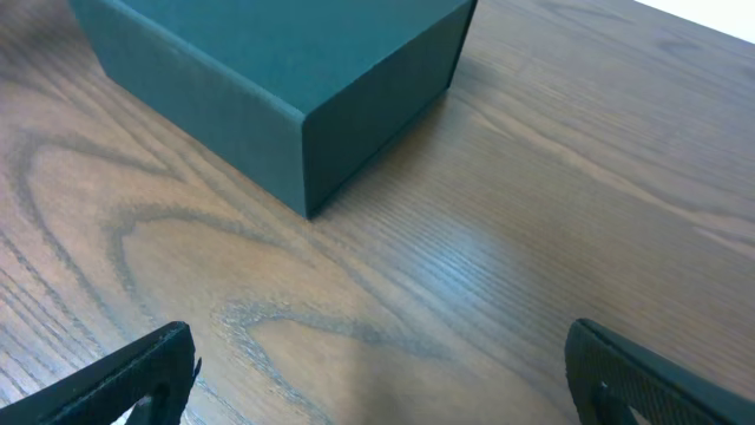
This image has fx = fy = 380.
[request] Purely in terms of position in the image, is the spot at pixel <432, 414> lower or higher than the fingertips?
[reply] Lower
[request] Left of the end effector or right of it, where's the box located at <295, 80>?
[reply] Left
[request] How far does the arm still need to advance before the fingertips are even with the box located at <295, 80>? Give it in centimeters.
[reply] 12.0 centimeters
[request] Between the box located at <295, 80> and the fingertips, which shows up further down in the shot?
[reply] The fingertips
